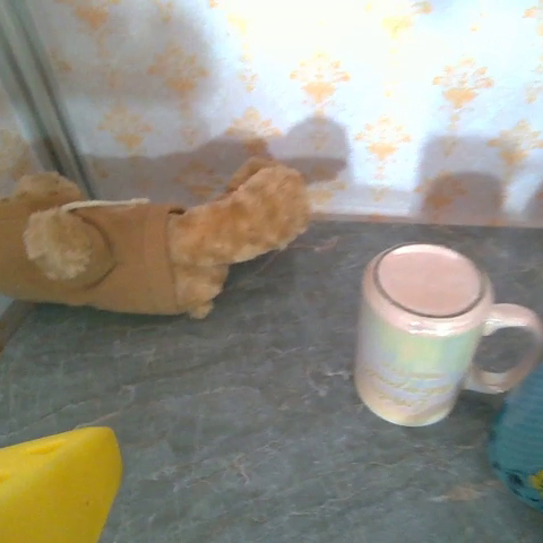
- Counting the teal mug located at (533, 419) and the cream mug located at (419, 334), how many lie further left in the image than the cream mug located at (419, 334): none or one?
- none
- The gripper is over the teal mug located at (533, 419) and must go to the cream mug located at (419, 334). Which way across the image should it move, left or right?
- left
